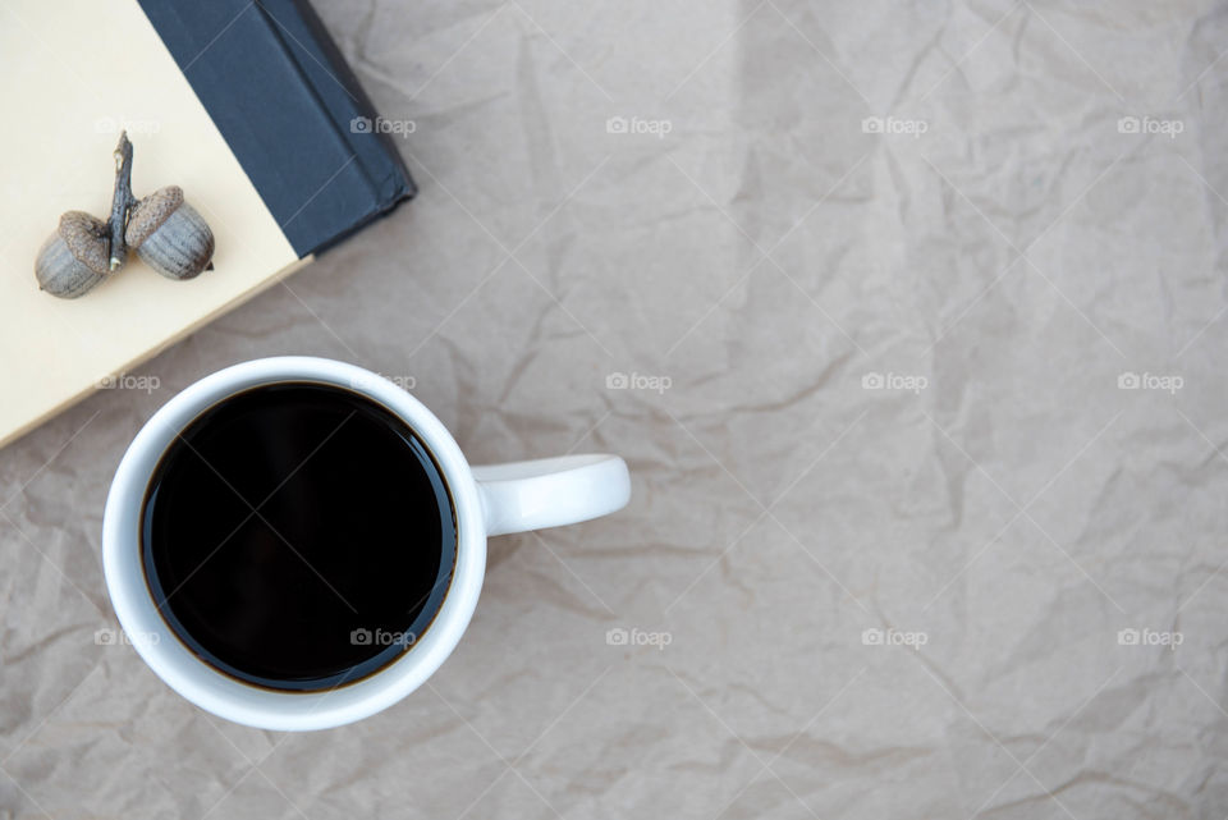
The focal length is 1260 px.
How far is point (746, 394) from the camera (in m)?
0.370
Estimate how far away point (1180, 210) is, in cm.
37.8
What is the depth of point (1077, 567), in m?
0.377
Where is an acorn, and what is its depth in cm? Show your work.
Position in the image: (170, 234)
Endpoints: (142, 200), (200, 273)
Size in the image = √((200 − 142)² + (273 − 200)²) = 93 px
Real size ≈ 2.4 cm
Depth = focal length × real size / size in the image = 1260 × 2.4 / 93 = 32.5 cm
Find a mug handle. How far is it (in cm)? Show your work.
Position in the image: (550, 491)
Endpoints: (482, 500), (629, 481)
Size in the image = √((629 − 482)² + (500 − 481)²) = 148 px
Real size ≈ 3.2 cm
Depth = focal length × real size / size in the image = 1260 × 3.2 / 148 = 27.2 cm
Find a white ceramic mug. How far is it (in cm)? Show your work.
Position in the image: (471, 507)
Endpoints: (110, 595), (628, 480)
Size in the image = √((628 − 110)² + (595 − 480)²) = 531 px
Real size ≈ 11.2 cm
Depth = focal length × real size / size in the image = 1260 × 11.2 / 531 = 26.6 cm
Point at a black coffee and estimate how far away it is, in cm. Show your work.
Position in the image: (297, 536)
Endpoints: (146, 508), (453, 567)
Size in the image = √((453 − 146)² + (567 − 508)²) = 313 px
Real size ≈ 7.3 cm
Depth = focal length × real size / size in the image = 1260 × 7.3 / 313 = 29.4 cm
